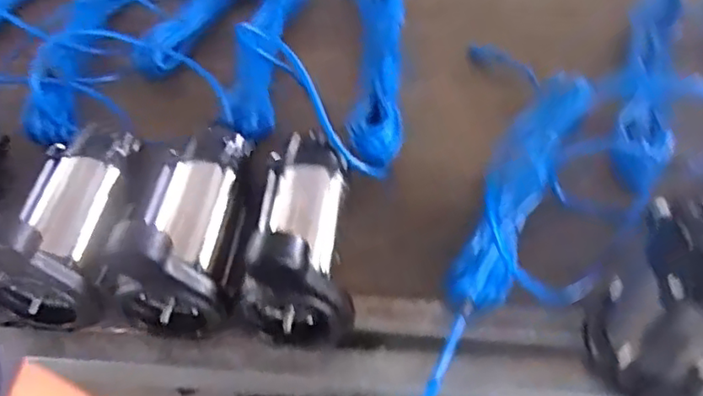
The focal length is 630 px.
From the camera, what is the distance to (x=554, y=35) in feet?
3.191

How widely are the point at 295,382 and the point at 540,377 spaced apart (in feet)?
0.848

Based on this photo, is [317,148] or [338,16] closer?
[317,148]

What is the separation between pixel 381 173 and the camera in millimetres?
782

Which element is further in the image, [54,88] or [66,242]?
[54,88]

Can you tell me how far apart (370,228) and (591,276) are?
0.261 metres

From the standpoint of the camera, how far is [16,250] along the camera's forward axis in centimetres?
59.5

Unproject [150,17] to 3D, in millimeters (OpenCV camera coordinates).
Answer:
(-304, -273, 949)

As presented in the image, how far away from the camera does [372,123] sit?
2.550 feet

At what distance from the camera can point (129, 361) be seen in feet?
2.176

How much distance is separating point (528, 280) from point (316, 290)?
0.750 feet

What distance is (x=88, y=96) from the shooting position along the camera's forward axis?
844 mm

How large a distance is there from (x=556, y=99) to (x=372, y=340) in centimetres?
35.4

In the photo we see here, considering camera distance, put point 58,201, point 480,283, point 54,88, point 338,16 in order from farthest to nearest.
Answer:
point 338,16
point 54,88
point 58,201
point 480,283

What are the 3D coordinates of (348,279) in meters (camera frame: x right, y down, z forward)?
(-0.004, 0.097, 0.747)

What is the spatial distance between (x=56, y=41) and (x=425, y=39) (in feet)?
1.739

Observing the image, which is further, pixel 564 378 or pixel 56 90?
pixel 56 90

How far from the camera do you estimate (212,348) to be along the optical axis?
0.661 m

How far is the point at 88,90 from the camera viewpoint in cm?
85.4

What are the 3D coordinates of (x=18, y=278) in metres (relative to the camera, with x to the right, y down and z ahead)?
(-0.327, 0.079, 0.615)

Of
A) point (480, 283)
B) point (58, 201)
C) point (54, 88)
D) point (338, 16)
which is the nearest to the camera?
point (480, 283)

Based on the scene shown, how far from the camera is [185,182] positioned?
0.701 metres

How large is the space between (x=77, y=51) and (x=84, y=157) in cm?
24.5
